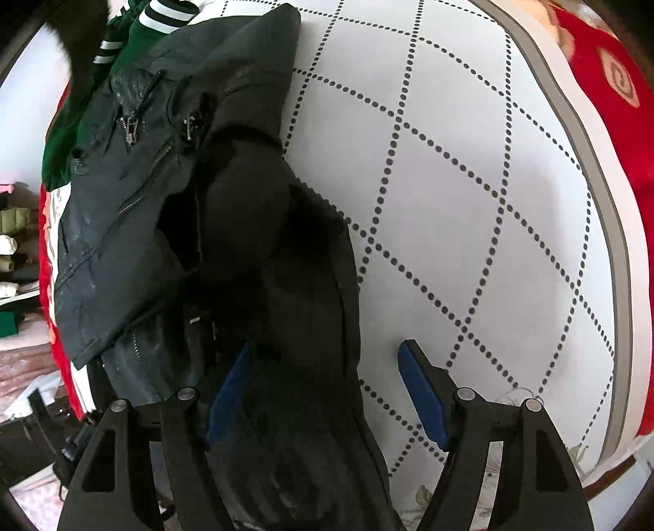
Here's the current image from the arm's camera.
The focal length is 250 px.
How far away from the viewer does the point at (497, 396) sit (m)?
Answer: 0.09 m
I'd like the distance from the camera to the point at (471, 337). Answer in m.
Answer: 0.10 m
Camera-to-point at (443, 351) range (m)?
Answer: 0.10 m
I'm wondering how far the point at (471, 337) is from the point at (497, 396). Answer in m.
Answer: 0.04 m
